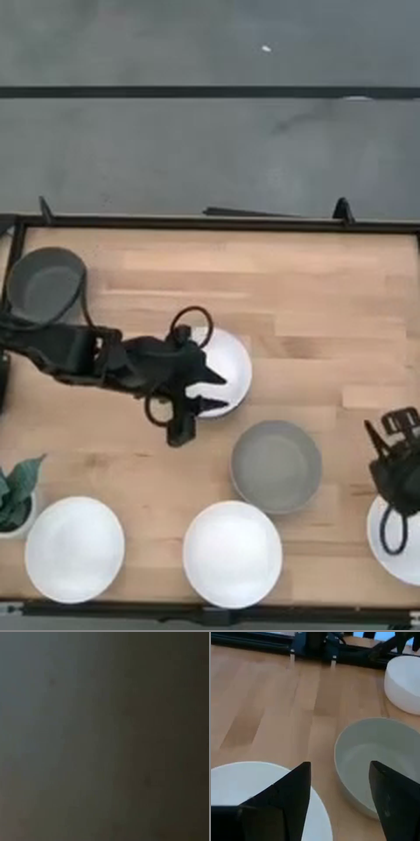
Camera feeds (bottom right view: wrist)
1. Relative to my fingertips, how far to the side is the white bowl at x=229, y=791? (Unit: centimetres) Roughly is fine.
Left by 12 centimetres
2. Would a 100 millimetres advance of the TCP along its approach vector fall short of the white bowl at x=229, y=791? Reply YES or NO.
NO
